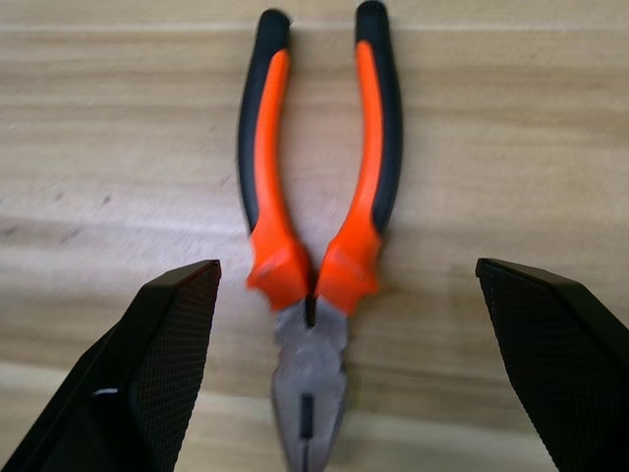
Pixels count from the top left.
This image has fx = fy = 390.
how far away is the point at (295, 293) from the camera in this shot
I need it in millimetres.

117 millimetres

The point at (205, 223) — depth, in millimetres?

139 millimetres

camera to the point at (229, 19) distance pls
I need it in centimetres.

14.7 centimetres

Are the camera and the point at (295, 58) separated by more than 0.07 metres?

yes

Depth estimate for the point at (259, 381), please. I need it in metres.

0.131 metres

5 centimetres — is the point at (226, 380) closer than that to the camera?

no

